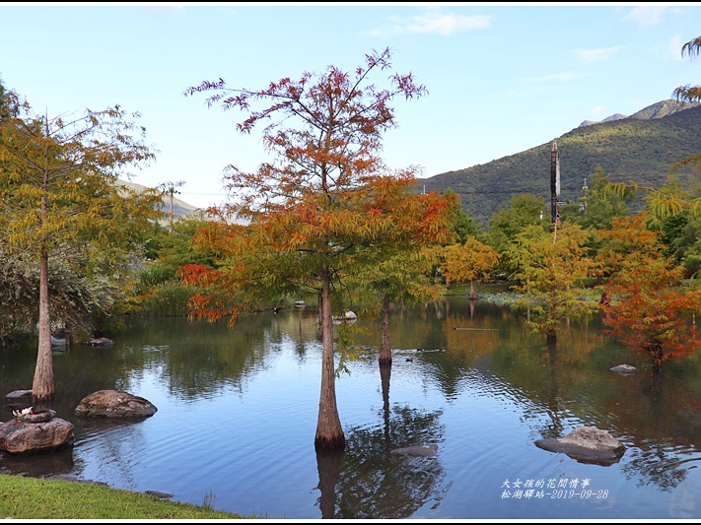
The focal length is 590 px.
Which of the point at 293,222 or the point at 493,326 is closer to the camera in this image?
the point at 293,222

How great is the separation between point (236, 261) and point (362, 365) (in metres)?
13.1

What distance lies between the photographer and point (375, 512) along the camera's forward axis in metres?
11.8

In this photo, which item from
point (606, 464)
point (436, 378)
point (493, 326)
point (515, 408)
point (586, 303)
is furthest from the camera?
point (493, 326)

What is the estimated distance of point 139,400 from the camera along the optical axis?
66.1ft

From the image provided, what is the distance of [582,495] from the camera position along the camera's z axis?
12575mm

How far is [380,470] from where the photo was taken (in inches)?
564

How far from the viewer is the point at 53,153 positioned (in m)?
21.8

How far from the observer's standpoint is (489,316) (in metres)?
49.3

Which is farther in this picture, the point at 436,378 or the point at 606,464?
the point at 436,378

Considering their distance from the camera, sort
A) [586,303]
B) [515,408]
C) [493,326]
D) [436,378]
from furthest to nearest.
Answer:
[493,326], [586,303], [436,378], [515,408]

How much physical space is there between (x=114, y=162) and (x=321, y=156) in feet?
33.9

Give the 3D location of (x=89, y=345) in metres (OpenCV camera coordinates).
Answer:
(-16.00, 5.07, 35.99)

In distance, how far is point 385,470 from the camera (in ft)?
47.0

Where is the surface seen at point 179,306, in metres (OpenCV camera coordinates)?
(-15.13, 3.93, 52.15)

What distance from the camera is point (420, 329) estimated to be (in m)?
42.0

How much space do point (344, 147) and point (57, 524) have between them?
11133mm

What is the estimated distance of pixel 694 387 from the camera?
2260 cm

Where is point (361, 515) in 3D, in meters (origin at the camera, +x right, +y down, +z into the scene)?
(0.22, 5.04, 11.70)

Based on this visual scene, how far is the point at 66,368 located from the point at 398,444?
1908cm

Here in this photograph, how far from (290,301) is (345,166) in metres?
47.7

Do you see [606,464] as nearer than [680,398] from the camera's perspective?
Yes

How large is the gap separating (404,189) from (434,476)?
7.40 meters
